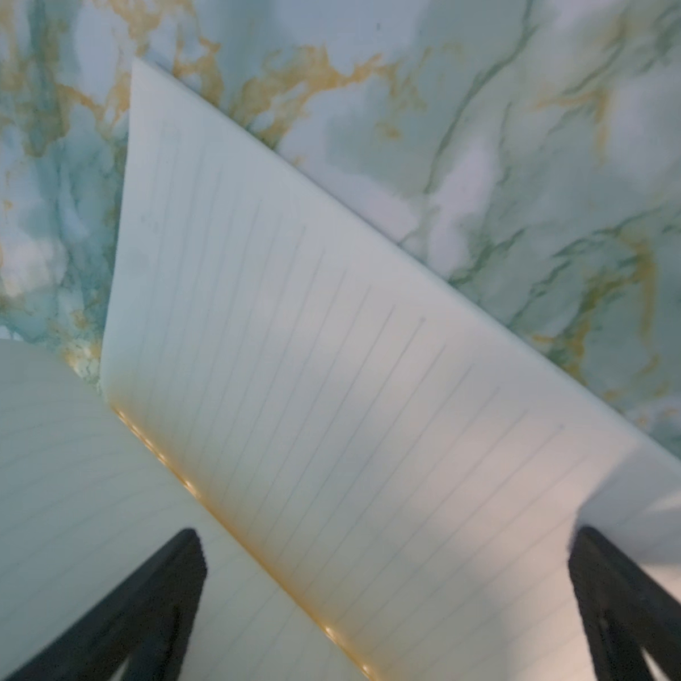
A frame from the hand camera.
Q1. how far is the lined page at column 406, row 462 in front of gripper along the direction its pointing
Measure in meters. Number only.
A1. 0.025

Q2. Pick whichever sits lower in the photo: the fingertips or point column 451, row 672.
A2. point column 451, row 672

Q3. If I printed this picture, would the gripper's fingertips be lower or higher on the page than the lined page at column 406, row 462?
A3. lower

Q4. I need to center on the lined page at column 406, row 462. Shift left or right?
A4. right

